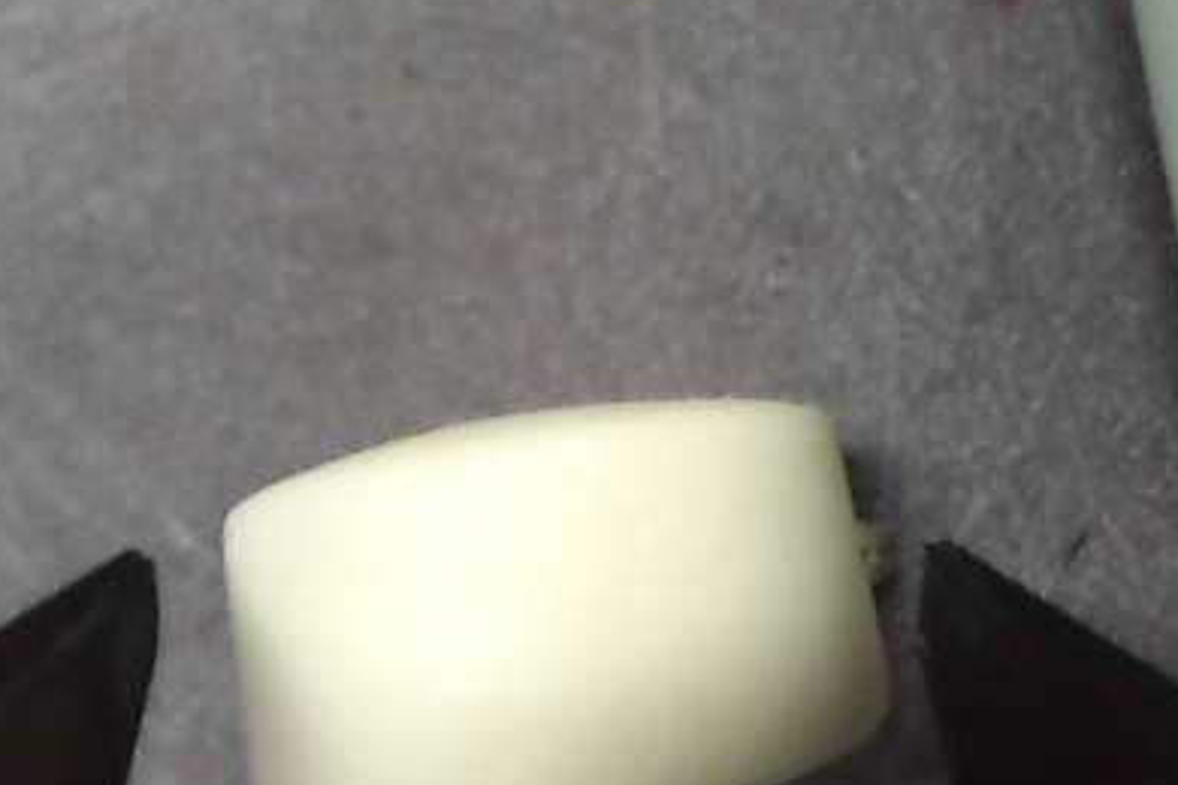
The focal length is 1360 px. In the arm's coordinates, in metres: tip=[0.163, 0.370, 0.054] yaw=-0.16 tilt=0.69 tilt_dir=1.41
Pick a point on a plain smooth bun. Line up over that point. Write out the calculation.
Plain smooth bun: at (560, 662)
Spot straight below the gripper: (548, 594)
Offset right in the image ≈ 0.001 m
Offset up in the image ≈ -0.006 m
Image right, in the arm's axes = (cos(yaw), sin(yaw)) = (cos(-0.16), sin(-0.16)) = (0.987, -0.159)
Image up, in the arm's axes = (-sin(yaw), cos(yaw)) = (0.159, 0.987)
Move = offset right * image right + offset up * image up = 0.001 * (0.987, -0.159) + (-0.006) * (0.159, 0.987) = (0.000, -0.006) m
Goal = tip + move = (0.163, 0.370) + (0.000, -0.006) = (0.163, 0.364) m
Distance to move = sqrt(0.000^2 + (-0.006)^2) = 0.006 m
Lined up to begin with (within 0.02 m)? 0.006 < 0.02, so yes
